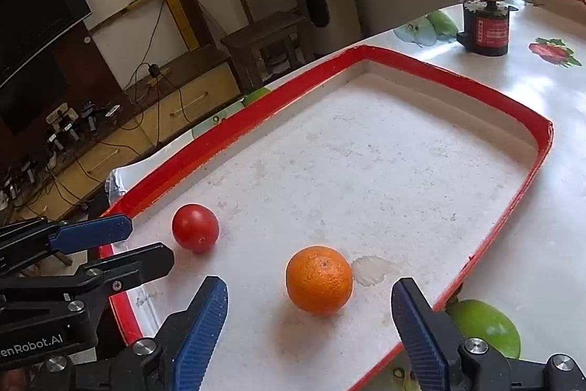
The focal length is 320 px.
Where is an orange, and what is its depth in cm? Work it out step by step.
Pixel: (320, 283)
Edges: (286, 280), (352, 280)
Size in pixels = 352 - 286 = 66 px
Real size ≈ 3.3 cm
Distance = focal length * real size / size in pixels = 320 * 3.3 / 66 = 16.0 cm
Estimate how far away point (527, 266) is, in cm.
15.7
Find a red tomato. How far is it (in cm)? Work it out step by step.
Pixel: (194, 222)
Edges: (173, 218), (218, 237)
Size in pixels = sqrt((218 - 173)^2 + (237 - 218)^2) = 49 px
Real size ≈ 3.1 cm
Distance = focal length * real size / size in pixels = 320 * 3.1 / 49 = 20.2 cm
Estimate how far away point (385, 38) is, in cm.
33.6
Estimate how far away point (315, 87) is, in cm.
29.1
